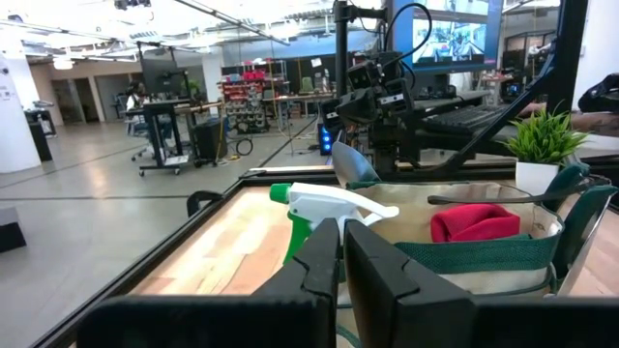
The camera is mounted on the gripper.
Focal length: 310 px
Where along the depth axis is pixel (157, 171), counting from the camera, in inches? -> 132 in.
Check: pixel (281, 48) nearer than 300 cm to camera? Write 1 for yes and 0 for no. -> 0
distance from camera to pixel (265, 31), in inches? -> 180 in.
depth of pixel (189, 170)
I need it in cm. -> 331 cm.
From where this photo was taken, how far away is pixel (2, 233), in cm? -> 214 cm.
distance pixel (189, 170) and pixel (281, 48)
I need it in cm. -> 246 cm.
